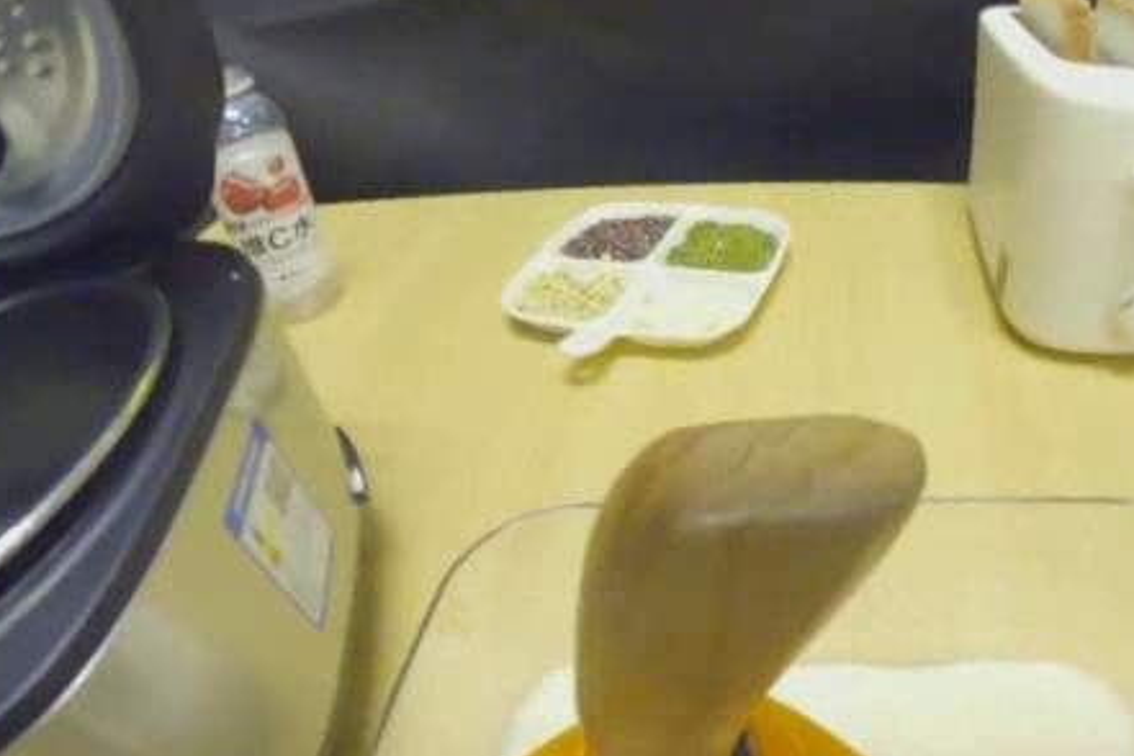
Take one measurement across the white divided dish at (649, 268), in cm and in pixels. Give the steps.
Real span ≈ 18.0 cm
Edges: (504, 293), (785, 262)
Span in pixels = √((785 - 504)² + (293 - 262)²) = 283 px
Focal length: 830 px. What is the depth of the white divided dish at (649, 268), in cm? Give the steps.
Depth = focal length × real span / span in pixels = 830 × 18.0 / 283 = 52.8 cm
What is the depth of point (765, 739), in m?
0.122
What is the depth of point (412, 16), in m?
0.645
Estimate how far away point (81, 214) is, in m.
0.222
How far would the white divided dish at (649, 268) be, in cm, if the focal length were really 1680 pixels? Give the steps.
Depth = focal length × real span / span in pixels = 1680 × 18.0 / 283 = 106.9 cm
